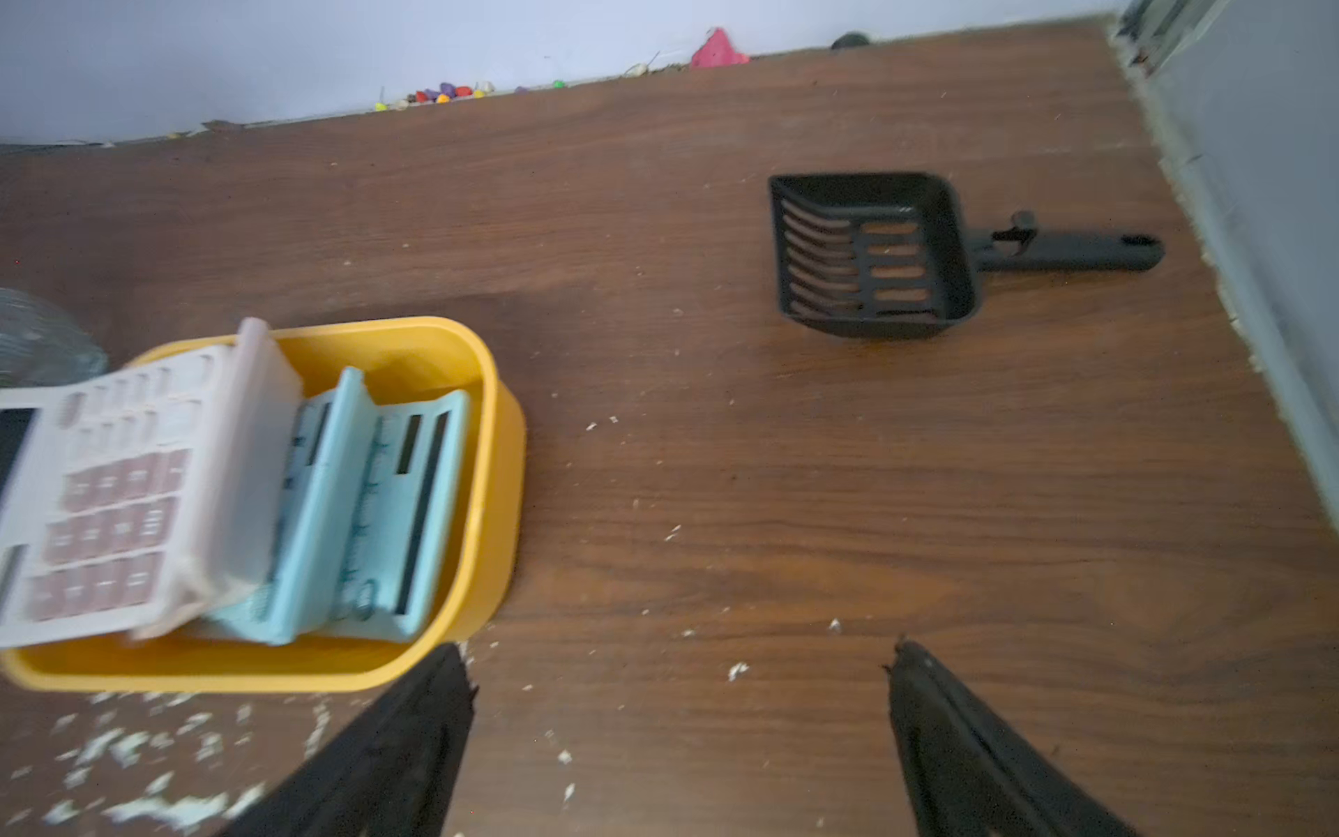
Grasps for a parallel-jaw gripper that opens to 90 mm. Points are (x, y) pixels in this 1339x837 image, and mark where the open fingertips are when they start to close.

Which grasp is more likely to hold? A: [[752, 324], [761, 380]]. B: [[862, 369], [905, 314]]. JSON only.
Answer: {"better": "B", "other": "slips"}

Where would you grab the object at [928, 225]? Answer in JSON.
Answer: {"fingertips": [[908, 265], [972, 209]]}

